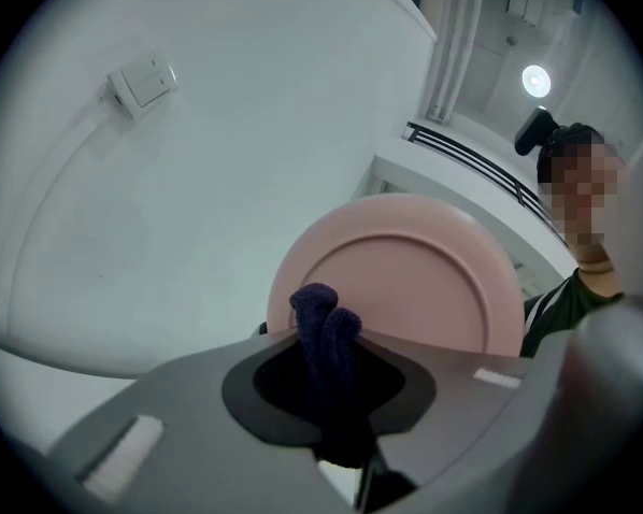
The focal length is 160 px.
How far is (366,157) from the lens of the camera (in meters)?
1.020

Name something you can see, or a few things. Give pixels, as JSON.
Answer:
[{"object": "plate", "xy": [415, 273]}, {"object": "round ceiling lamp", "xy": [537, 81]}, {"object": "dark cloth", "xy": [327, 342]}]

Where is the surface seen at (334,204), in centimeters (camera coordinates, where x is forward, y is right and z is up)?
(98.9, 8.4, 33.1)

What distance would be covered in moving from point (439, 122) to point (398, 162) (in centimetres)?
244.3

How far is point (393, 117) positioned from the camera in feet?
3.482

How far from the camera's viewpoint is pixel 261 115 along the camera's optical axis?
11.98 inches

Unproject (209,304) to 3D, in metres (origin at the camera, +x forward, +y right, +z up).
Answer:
(0.485, -0.385, -0.167)

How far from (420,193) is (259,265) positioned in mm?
1338

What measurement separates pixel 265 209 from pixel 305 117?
1.088 feet

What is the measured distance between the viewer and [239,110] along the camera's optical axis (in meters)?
0.254

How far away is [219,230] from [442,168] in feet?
5.267

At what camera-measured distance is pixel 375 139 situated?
0.994m

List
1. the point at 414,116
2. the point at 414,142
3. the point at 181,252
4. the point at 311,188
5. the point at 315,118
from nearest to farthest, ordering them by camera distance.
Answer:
the point at 181,252 < the point at 315,118 < the point at 311,188 < the point at 414,142 < the point at 414,116

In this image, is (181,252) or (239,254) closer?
(181,252)

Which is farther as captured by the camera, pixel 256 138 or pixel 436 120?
pixel 436 120

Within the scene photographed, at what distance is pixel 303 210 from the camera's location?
72.0 centimetres

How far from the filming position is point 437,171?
1049 millimetres

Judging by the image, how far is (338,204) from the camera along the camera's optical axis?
1.035 metres
